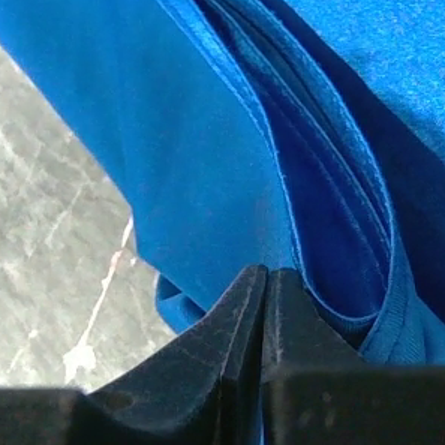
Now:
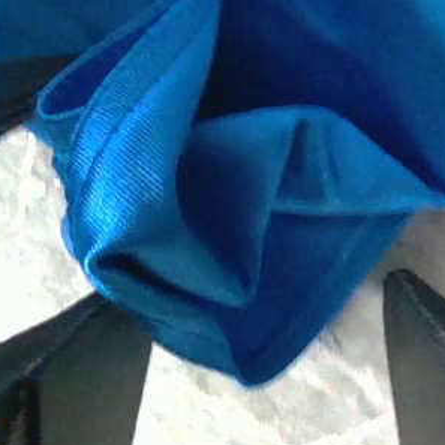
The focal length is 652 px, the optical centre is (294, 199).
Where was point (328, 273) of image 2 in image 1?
hidden
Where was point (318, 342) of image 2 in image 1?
out of view
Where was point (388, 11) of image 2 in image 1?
out of view
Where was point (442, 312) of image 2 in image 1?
on the gripper
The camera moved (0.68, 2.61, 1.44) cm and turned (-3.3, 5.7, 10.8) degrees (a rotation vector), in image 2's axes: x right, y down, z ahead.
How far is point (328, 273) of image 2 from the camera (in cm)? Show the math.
In image 1: hidden, so can't triangulate
Depth: about 15.4 cm
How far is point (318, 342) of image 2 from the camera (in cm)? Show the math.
In image 1: out of view, so can't triangulate
Depth: about 17.4 cm
